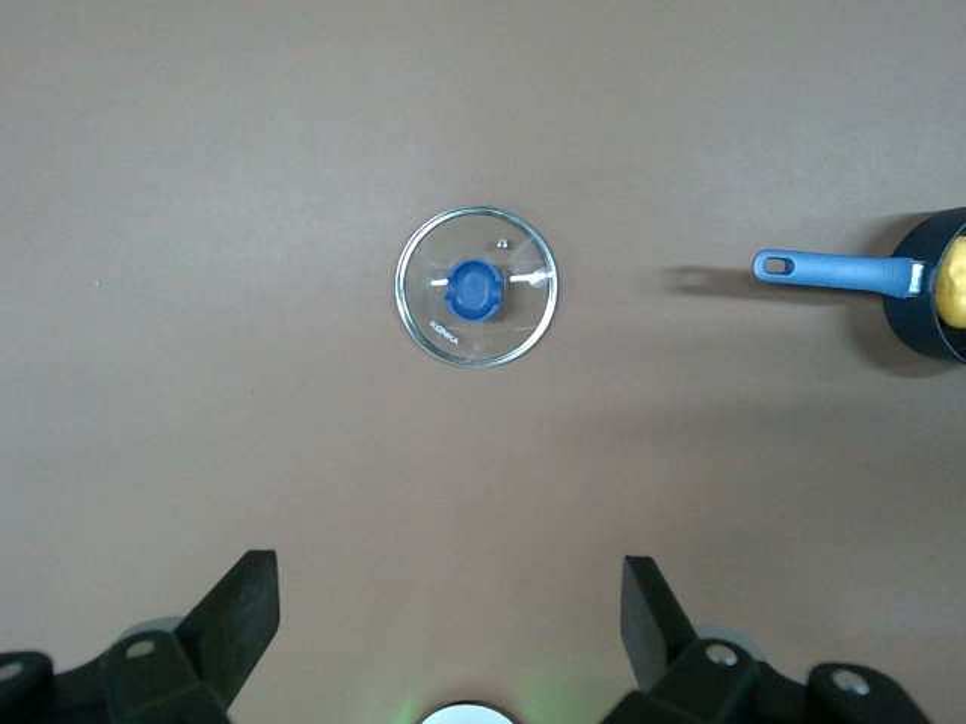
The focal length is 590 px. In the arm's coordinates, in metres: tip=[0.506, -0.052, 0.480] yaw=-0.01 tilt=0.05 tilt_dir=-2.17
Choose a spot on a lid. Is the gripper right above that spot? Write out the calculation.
Lid: at (476, 288)
Spot straight below the gripper: (490, 368)
Offset right in the image ≈ -0.011 m
Offset up in the image ≈ 0.088 m
Image right, in the arm's axes = (cos(yaw), sin(yaw)) = (cos(-0.01), sin(-0.01)) = (1.000, -0.010)
Image up, in the arm's axes = (-sin(yaw), cos(yaw)) = (0.010, 1.000)
Move = offset right × image right + offset up × image up = -0.011 × (1.000, -0.010) + 0.088 × (0.010, 1.000) = (-0.010, 0.088) m
Goal = tip + move = (0.506, -0.052) + (-0.010, 0.088) = (0.496, 0.036) m
Distance to move = √((-0.010)² + 0.088²) = 0.089 m
Lined up (within 0.02 m)? 0.089 ≥ 0.02, so no
